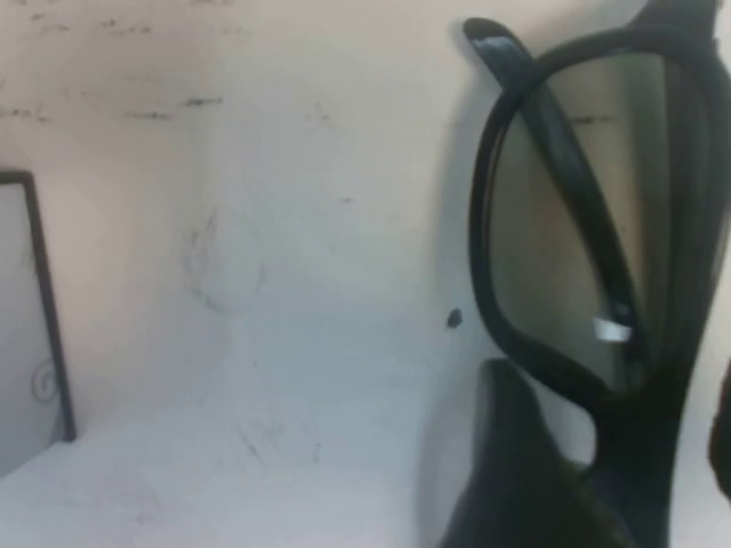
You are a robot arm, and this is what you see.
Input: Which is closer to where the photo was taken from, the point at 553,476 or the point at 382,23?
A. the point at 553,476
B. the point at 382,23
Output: A
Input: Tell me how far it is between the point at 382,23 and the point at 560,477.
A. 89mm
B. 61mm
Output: A
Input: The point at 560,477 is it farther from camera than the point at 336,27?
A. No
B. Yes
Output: A
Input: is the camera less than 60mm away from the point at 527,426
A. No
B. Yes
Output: A
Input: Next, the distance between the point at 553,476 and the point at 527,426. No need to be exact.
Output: 12mm
